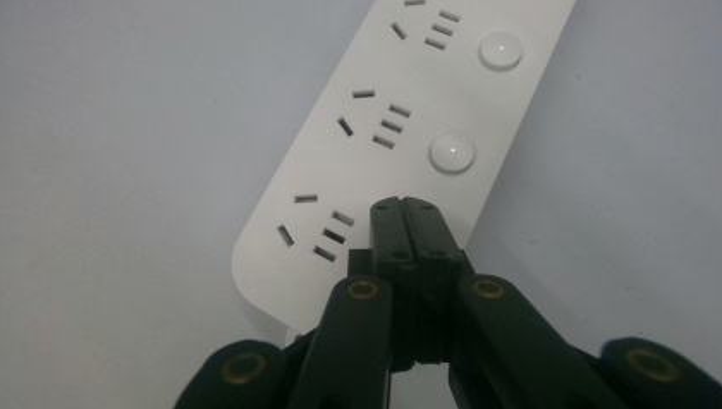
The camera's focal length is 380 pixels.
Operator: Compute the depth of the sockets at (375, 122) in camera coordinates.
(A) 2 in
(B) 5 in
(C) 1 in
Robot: B
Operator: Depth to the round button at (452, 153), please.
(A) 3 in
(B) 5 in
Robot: B
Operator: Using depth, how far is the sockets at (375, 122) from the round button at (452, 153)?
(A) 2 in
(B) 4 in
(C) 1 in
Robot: C
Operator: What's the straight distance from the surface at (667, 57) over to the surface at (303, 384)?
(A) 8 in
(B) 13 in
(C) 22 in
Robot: A
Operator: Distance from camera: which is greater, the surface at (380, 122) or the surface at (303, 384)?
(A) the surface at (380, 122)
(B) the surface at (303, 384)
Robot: A
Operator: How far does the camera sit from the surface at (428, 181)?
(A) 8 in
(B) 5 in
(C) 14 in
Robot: B
